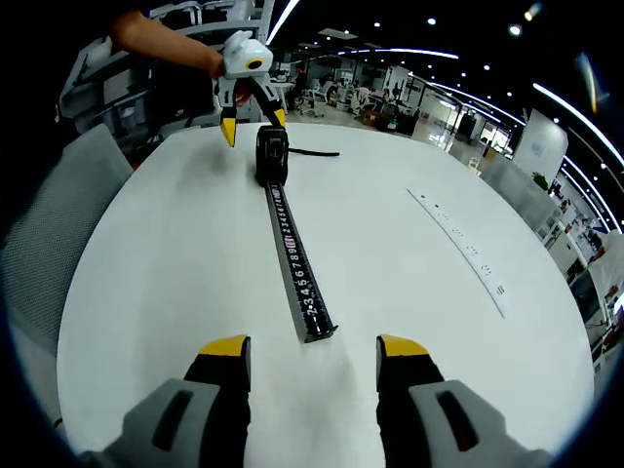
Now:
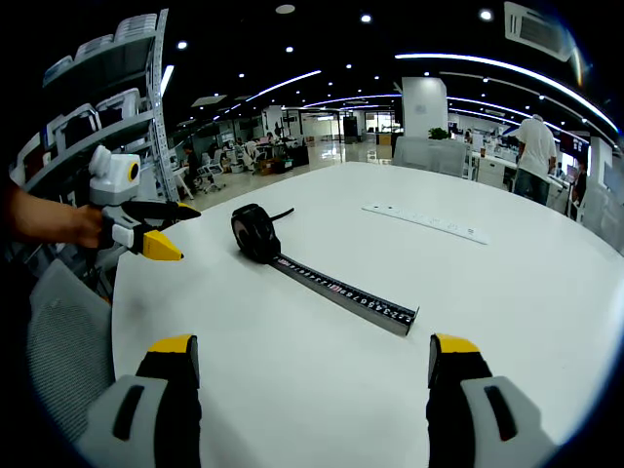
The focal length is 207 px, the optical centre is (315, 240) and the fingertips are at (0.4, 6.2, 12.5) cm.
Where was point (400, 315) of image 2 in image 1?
[315, 317]
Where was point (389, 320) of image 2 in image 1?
[300, 312]
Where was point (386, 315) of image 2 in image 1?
[303, 305]
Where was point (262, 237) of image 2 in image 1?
[268, 159]
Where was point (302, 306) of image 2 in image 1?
[250, 241]
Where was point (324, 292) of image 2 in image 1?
[278, 241]
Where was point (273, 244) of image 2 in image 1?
[278, 171]
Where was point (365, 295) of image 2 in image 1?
[306, 269]
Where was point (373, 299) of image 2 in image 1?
[309, 279]
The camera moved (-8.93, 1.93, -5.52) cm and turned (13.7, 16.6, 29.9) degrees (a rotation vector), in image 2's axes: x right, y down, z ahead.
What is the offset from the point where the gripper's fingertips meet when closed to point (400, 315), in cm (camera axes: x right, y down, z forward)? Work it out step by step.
In image 1: (315, 317)
Lens distortion: too large to triangulate
Estimated depth: about 19.1 cm
Right of the camera: about 8.7 cm
Down from the camera: about 7.8 cm
From the fingertips = (right, down, depth) - fingertips = (8.7, 7.8, 19.1) - (0.4, 6.2, 12.5) = (8.3, 1.6, 6.6) cm
Between the fingers? no
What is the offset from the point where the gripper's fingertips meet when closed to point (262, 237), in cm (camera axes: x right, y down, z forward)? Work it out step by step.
In image 1: (268, 159)
Lens distortion: small
Corrected for the turn = (268, 159) rotated by (-13.7, -16.6, -29.9) degrees = (179, 256)
Parallax in x = 179 - 262 = -83 px
Pixels from centre = 179 - 315 = -136 px
Depth = (focal length * move right - pixels from centre * move ahead) / parallax = (207 * (-8.93) - (-136) * (-5.52)) / (-83) = (-1848.51 - 750.72) / (-83) = -2599.23 / (-83) = 31.3 cm
Right of the camera: about -8.2 cm
Down from the camera: about -0.5 cm
From the fingertips = (right, down, depth) - fingertips = (-8.2, -0.5, 31.3) - (0.4, 6.2, 12.5) = (-8.6, -6.7, 18.8) cm
Between the fingers? no
